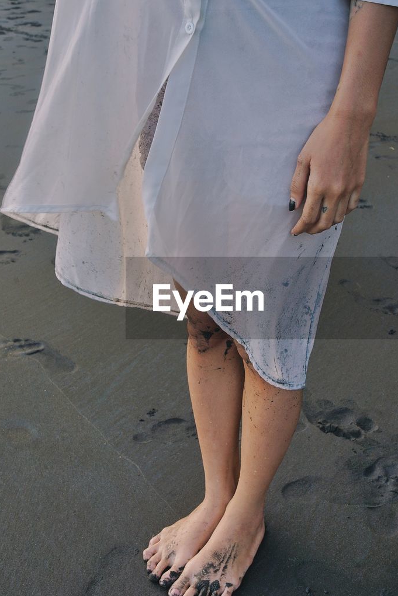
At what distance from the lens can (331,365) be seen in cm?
193

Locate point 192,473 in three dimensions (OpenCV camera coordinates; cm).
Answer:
(-2, 43, 158)

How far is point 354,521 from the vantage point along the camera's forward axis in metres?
1.45

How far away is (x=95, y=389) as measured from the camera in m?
1.84

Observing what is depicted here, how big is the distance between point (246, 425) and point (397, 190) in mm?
1976

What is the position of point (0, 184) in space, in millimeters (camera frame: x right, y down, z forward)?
(-903, -519, 2937)

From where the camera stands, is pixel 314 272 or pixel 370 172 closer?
pixel 314 272

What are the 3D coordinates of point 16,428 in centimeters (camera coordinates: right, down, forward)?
(-48, 34, 170)

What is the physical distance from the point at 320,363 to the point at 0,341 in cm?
99

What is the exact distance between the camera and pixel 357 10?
914mm

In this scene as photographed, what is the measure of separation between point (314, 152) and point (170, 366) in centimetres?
110

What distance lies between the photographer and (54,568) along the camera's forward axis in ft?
4.41

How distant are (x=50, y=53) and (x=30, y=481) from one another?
0.97 metres

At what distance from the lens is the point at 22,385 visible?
184 cm

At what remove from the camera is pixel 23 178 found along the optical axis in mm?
1153

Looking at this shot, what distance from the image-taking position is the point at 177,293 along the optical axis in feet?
4.13

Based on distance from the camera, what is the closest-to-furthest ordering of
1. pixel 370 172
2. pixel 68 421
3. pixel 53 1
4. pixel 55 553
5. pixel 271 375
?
pixel 271 375 → pixel 55 553 → pixel 68 421 → pixel 370 172 → pixel 53 1

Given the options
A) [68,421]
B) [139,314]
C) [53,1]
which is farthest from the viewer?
[53,1]

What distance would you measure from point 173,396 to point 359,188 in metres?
0.99

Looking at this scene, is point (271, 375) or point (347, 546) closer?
point (271, 375)

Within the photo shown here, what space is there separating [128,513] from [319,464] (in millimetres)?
481

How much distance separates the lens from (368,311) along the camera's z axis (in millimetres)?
2153
